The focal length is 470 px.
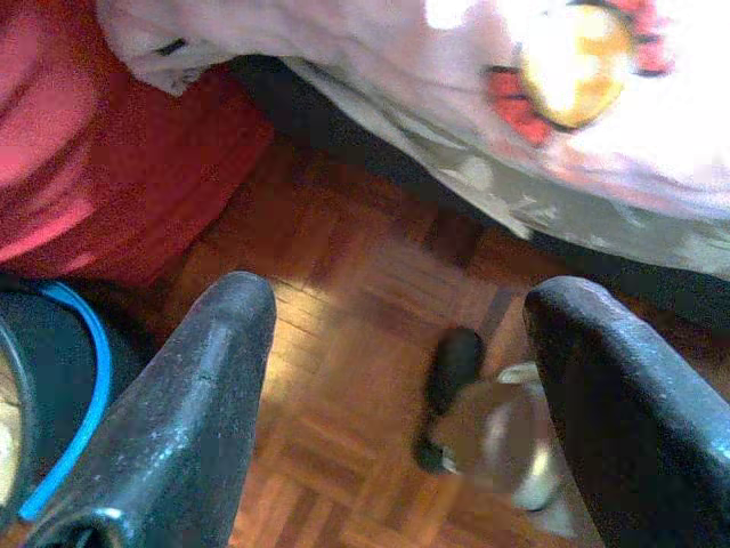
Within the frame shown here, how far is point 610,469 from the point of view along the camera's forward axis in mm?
70

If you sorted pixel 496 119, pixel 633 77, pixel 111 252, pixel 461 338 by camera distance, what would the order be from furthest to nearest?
pixel 461 338, pixel 111 252, pixel 496 119, pixel 633 77

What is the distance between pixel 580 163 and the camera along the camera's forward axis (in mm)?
254

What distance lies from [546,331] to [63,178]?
1.421 ft

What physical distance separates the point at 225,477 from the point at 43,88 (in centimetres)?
38.0

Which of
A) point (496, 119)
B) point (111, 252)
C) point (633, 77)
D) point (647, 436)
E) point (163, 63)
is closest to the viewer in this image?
point (647, 436)

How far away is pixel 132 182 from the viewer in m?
0.47

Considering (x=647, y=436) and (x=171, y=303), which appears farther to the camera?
(x=171, y=303)

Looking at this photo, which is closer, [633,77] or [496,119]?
[633,77]

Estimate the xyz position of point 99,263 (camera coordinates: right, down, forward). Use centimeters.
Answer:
(-30.8, -1.1, 53.0)

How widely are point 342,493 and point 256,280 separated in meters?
0.65

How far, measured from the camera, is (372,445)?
659 mm

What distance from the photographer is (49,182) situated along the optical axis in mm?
385

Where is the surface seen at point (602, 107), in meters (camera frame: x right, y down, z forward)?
(0.129, -0.089, 0.245)

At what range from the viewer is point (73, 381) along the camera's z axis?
1.485 ft

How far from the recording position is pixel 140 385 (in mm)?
62

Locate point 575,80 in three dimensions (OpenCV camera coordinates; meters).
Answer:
(0.113, -0.103, 0.242)

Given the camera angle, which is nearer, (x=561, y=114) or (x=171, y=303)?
(x=561, y=114)

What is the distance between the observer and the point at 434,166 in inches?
16.01

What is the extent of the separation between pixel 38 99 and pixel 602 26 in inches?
14.80

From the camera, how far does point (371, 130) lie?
1.303 feet

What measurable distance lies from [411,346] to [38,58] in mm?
520

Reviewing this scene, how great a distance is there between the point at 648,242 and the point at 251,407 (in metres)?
0.35
